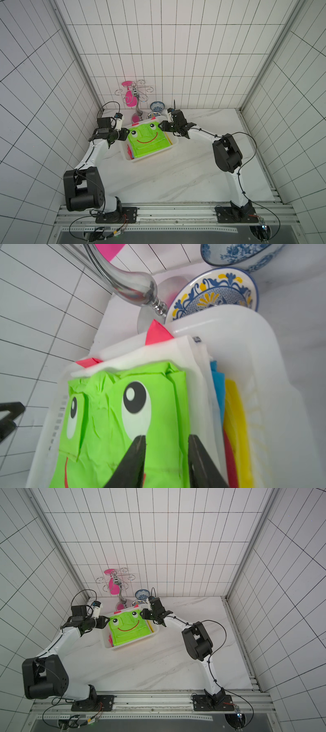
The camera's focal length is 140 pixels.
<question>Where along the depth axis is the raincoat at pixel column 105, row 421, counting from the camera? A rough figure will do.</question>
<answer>Looks like 16 cm.</answer>
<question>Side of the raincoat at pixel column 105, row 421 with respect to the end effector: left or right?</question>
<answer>Left!</answer>
